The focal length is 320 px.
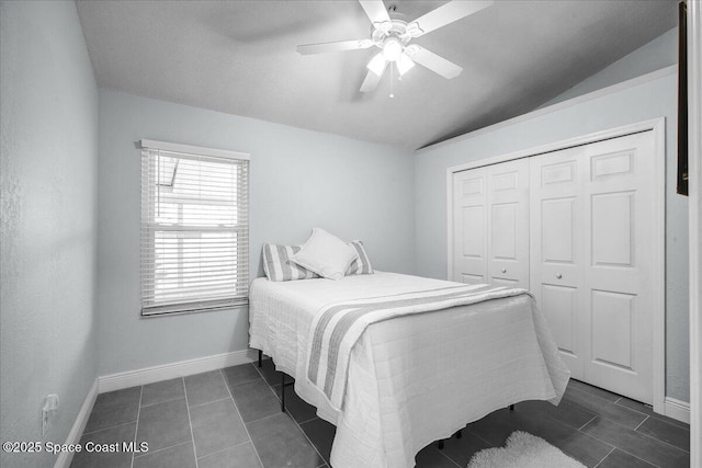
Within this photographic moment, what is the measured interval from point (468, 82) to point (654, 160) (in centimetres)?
158

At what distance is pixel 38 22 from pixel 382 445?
215 centimetres

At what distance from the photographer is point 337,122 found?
339cm

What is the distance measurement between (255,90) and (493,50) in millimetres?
2025

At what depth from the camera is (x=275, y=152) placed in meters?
3.25

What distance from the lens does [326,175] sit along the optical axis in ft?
11.7

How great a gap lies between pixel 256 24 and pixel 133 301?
228 cm

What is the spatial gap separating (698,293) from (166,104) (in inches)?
129

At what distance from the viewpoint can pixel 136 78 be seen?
2.44 m

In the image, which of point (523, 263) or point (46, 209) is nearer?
point (46, 209)

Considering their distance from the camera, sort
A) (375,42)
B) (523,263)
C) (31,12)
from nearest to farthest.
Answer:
(31,12) < (375,42) < (523,263)

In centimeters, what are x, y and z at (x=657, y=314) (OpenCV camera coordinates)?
(214, 56, 225)

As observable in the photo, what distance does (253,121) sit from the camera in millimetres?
3125

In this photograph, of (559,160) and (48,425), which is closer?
(48,425)

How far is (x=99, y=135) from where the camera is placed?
2.46m

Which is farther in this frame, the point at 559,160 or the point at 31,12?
the point at 559,160

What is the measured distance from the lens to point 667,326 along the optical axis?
2215 mm

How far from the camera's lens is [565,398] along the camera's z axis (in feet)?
7.86

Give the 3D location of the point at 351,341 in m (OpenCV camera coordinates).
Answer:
(0.00, 0.48, 1.43)

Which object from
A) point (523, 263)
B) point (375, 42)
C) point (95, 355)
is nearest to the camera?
point (375, 42)

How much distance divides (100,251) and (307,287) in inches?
63.3

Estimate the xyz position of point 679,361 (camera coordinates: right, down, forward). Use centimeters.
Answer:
(220, 85, 215)

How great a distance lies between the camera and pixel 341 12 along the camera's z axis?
2.12m
